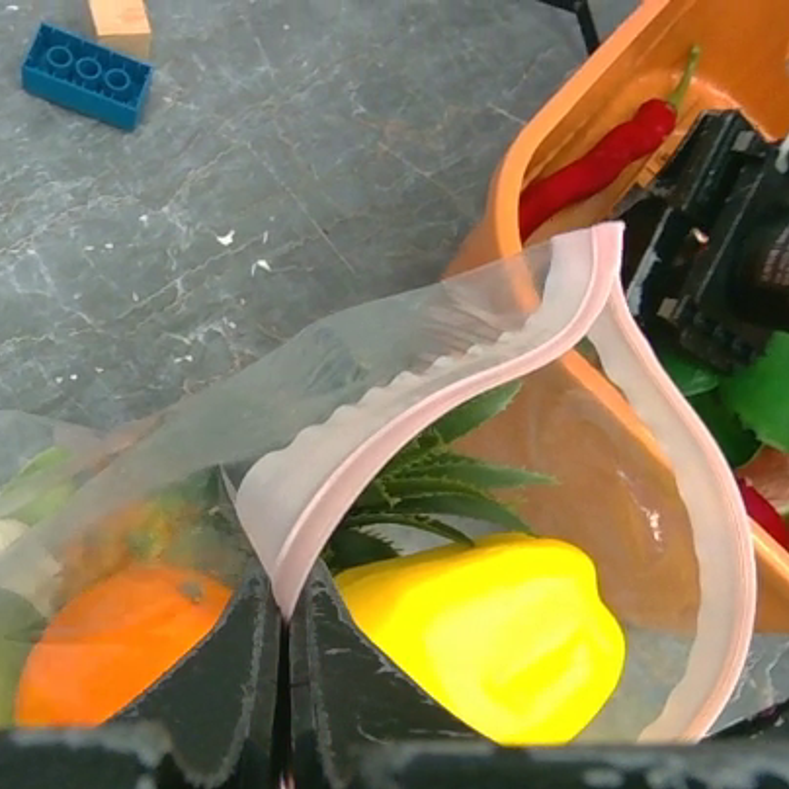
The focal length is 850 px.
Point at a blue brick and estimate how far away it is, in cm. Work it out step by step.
Pixel: (81, 77)
Edges: (28, 54), (144, 100)
Size in pixels = √((144 − 28)² + (100 − 54)²) = 125 px
Real size ≈ 6.4 cm
Depth = focal length × real size / size in pixels = 850 × 6.4 / 125 = 43.5 cm
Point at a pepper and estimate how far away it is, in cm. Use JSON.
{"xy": [627, 145], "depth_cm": 49.5}
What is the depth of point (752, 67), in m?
0.539
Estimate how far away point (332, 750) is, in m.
0.071
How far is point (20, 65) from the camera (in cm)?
46.4
